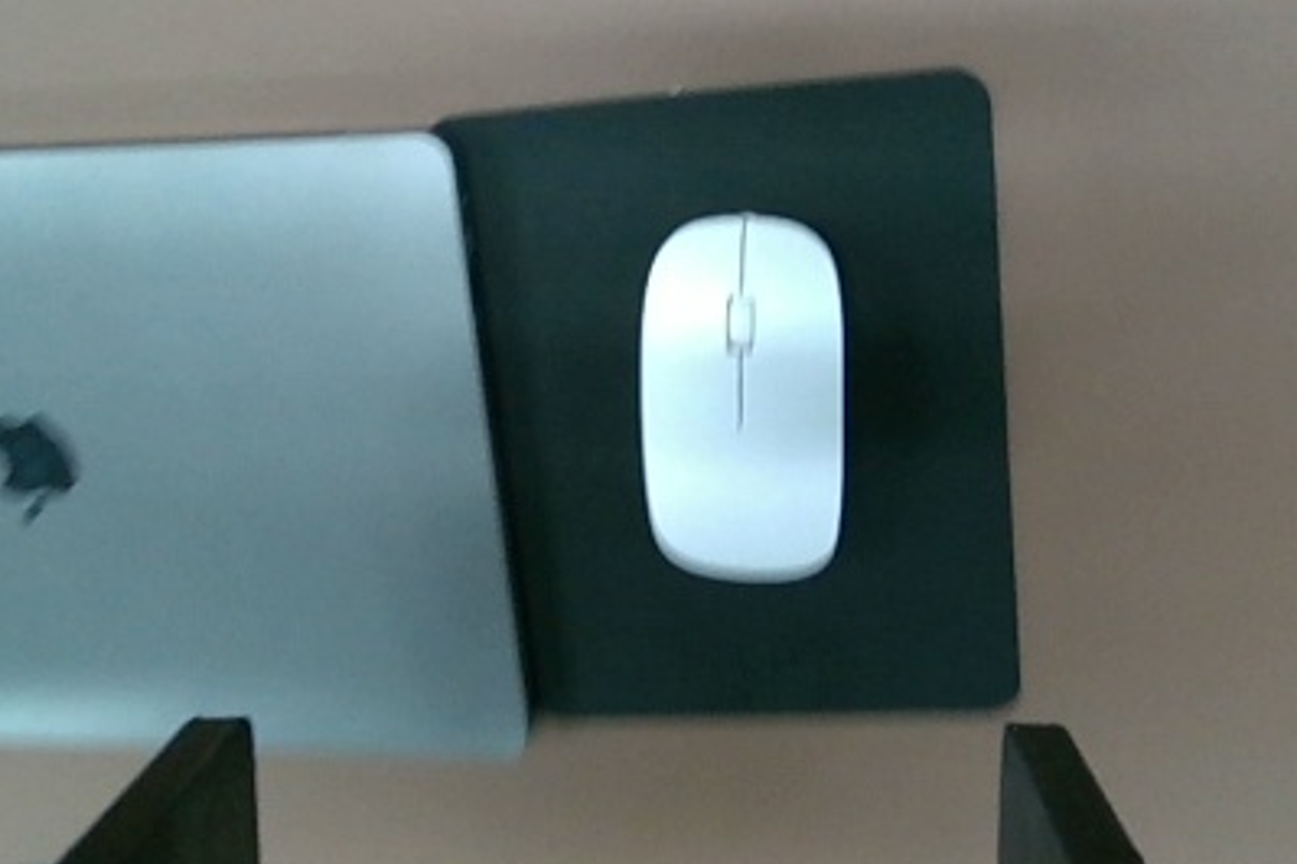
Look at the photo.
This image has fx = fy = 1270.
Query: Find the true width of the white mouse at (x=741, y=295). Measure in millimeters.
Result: about 58 mm
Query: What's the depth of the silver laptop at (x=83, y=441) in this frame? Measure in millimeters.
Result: about 397 mm
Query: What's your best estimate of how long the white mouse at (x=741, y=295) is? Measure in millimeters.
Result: about 112 mm
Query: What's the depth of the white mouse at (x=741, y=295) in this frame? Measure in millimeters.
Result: about 357 mm
